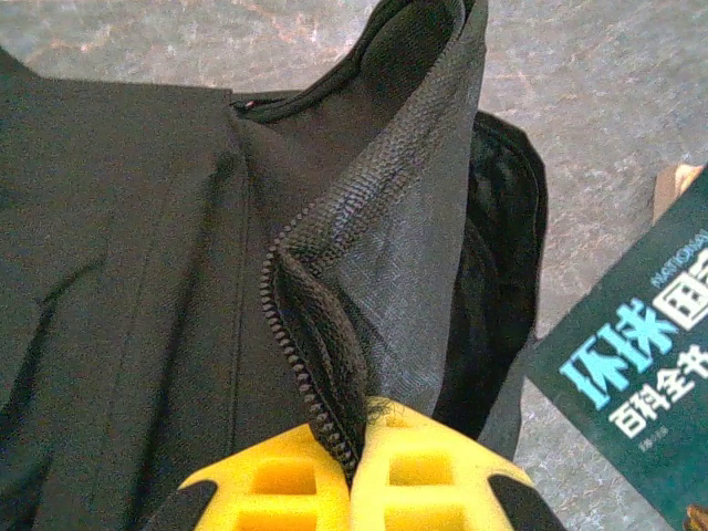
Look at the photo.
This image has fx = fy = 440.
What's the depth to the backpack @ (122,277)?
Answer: 0.252 m
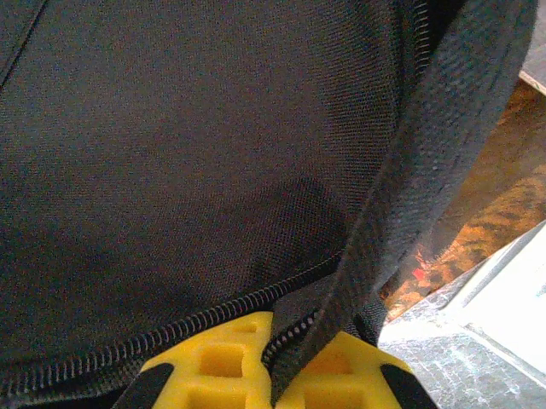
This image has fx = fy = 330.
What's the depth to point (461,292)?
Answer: 0.174 m
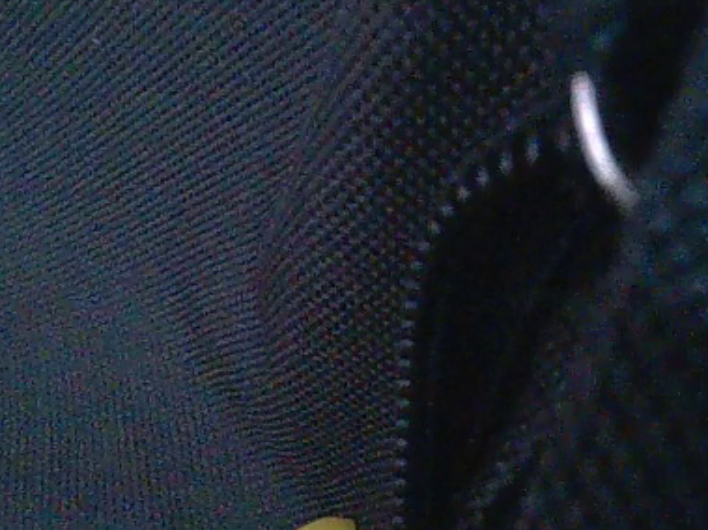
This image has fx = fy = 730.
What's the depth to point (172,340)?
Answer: 0.125 m
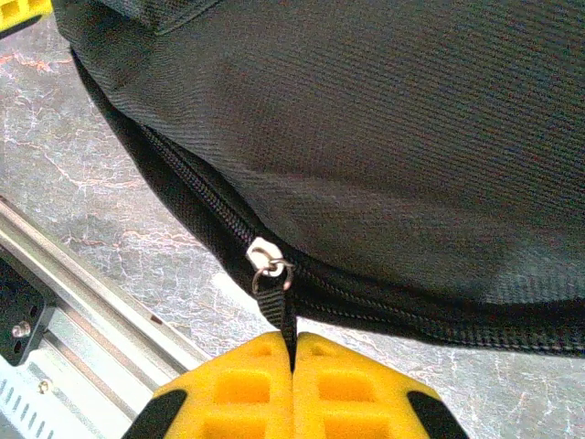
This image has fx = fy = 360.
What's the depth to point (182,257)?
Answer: 0.255 m
